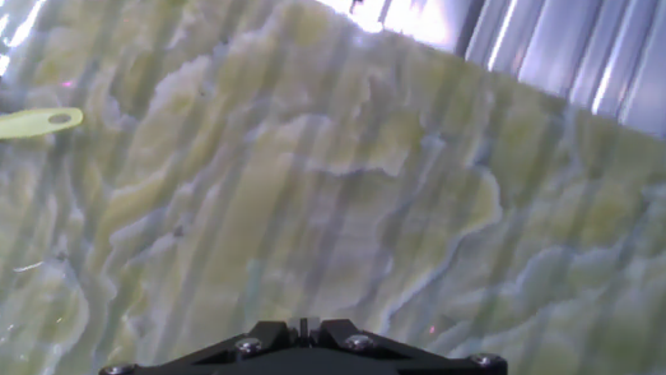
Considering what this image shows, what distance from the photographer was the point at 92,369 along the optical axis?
402 mm

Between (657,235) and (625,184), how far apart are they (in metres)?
0.043

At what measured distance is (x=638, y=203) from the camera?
1.367ft

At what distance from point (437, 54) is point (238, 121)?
0.149 meters

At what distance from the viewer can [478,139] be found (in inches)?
16.17

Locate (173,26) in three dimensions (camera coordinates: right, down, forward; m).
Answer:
(-0.112, -0.114, 0.400)

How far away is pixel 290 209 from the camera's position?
1.333ft

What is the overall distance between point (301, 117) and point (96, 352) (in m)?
0.217

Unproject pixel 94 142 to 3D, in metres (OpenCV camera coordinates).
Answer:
(-0.167, -0.032, 0.399)

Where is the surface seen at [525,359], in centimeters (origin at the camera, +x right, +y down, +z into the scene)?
(13.5, 12.0, 41.5)

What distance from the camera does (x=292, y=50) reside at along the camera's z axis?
404mm

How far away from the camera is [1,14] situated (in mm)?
394

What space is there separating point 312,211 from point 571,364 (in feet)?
0.694

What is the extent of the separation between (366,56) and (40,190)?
247 mm

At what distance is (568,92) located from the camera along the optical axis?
414mm

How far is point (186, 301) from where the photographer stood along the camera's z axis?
0.404 meters

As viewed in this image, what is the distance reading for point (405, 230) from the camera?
410mm

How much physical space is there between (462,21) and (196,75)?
7.59 inches
